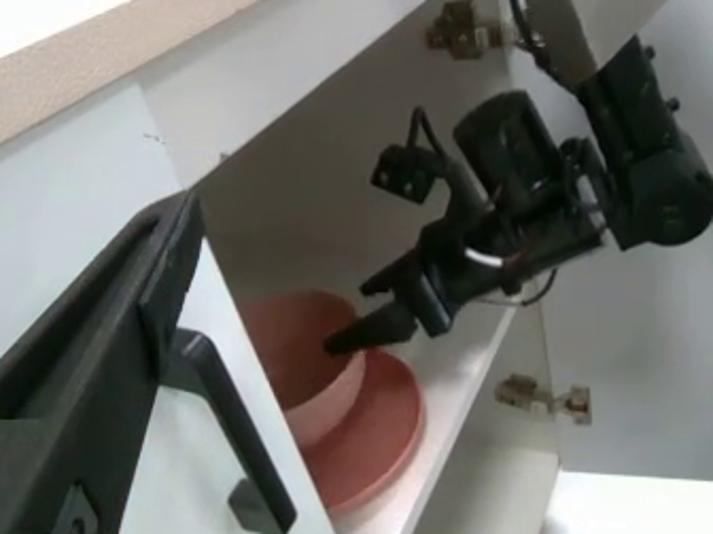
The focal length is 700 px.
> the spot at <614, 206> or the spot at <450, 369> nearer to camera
That would be the spot at <614, 206>.
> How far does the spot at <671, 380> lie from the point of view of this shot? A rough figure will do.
Close to 69 cm.
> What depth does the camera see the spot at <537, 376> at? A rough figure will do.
Somewhere near 74 cm.
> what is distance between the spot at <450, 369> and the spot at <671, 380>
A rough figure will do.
It's about 28 cm.
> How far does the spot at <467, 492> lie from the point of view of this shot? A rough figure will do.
It's 79 cm away.
